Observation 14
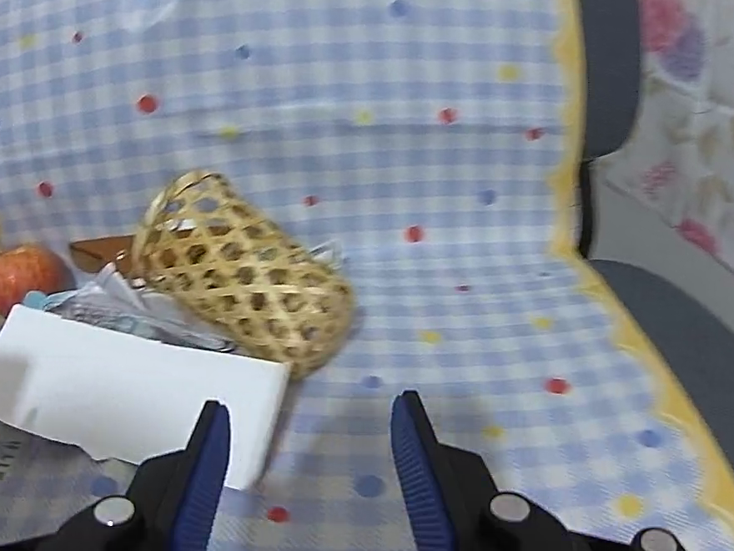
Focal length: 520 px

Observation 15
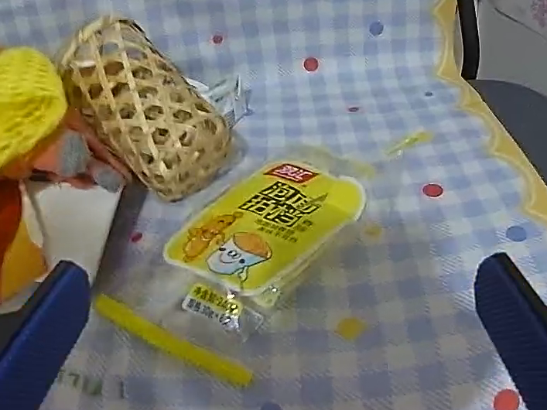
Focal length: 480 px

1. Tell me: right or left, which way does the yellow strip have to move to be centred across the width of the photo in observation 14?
left
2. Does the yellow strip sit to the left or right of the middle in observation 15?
left
